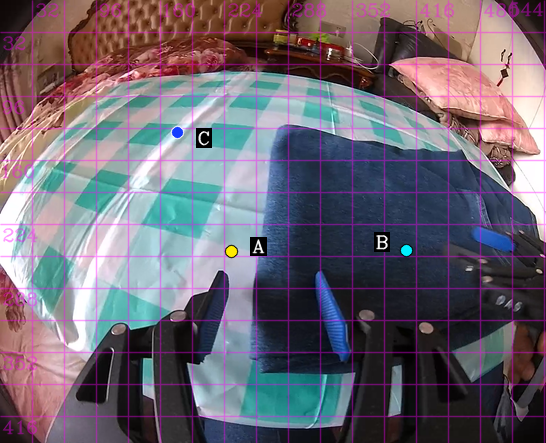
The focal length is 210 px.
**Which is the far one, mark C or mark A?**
Of mark C and mark A, the more remote from the camera is mark C.

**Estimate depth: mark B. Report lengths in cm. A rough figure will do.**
The depth of mark B is 14 cm.

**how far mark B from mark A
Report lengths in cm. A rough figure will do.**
The distance separating mark B and mark A is roughly 13 cm.

